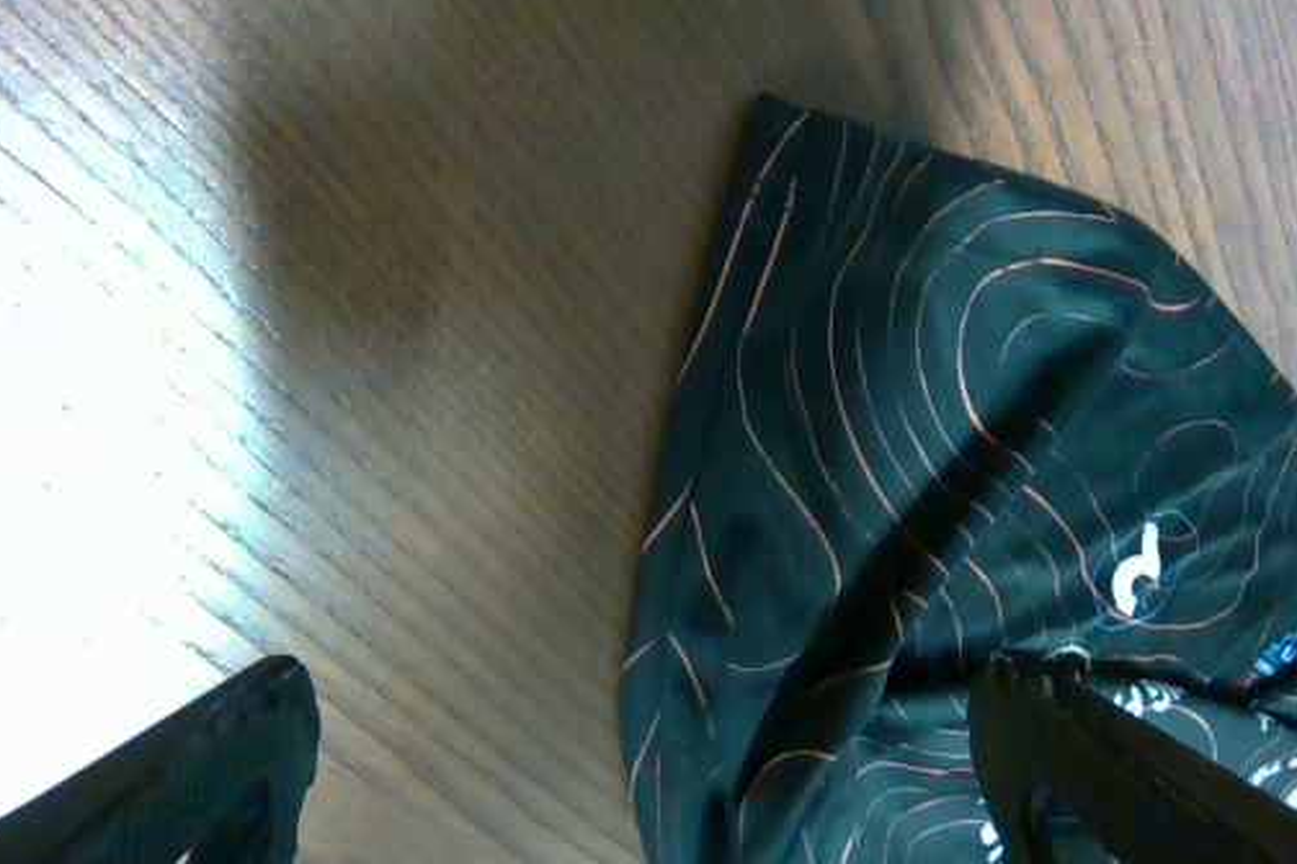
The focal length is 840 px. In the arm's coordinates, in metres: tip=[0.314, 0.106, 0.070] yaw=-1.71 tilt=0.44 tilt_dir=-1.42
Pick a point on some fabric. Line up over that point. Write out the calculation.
Fabric: at (1004, 460)
Spot straight below the gripper: (469, 444)
Gap right in the image ~ 0.139 m
Gap up in the image ~ -0.024 m
Image right, in the arm's axes = (cos(yaw), sin(yaw)) = (cos(-1.71), sin(-1.71)) = (-0.139, -0.990)
Image up, in the arm's axes = (-sin(yaw), cos(yaw)) = (0.990, -0.139)
Move = gap right * image right + gap up * image up = 0.139 * (-0.139, -0.990) + (-0.024) * (0.990, -0.139) = (-0.043, -0.134) m
Goal = tip + move = (0.314, 0.106) + (-0.043, -0.134) = (0.271, -0.028) m
Distance to move = sqrt((-0.043)**2 + (-0.134)**2) = 0.141 m
Lined up already (within 0.02 m)? 0.141 >= 0.02, so no
